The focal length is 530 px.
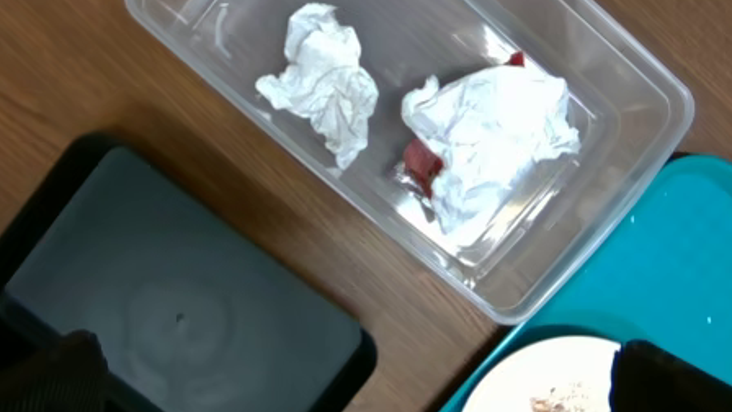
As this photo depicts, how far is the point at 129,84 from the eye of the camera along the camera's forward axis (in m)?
0.404

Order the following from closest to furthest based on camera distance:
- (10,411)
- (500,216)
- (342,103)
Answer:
(10,411) < (342,103) < (500,216)

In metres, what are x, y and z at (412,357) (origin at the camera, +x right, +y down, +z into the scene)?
(0.037, 0.120, 0.433)

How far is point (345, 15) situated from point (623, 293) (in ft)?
1.028

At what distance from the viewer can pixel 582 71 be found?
16.02 inches

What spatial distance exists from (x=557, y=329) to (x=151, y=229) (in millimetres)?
331

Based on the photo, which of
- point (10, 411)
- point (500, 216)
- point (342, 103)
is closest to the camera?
point (10, 411)

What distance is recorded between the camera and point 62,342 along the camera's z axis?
0.086 meters

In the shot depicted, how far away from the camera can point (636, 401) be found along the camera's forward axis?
0.297 ft

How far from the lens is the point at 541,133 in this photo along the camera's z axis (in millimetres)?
379

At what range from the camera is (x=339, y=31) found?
38.4cm

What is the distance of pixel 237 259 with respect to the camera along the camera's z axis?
16.41 inches

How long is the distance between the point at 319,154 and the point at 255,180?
55 mm

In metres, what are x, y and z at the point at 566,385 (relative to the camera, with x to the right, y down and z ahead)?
(0.158, 0.141, 0.429)

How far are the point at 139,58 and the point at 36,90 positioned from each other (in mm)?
83

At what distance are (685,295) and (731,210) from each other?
7.8 cm

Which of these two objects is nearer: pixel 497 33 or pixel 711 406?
pixel 711 406

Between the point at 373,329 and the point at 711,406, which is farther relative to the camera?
the point at 373,329

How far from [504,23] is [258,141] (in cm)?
21.2

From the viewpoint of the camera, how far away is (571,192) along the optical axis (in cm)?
42.4

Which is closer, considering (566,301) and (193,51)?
(193,51)

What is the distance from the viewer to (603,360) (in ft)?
1.407

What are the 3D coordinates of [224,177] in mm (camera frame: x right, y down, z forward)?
(-110, -23, 413)
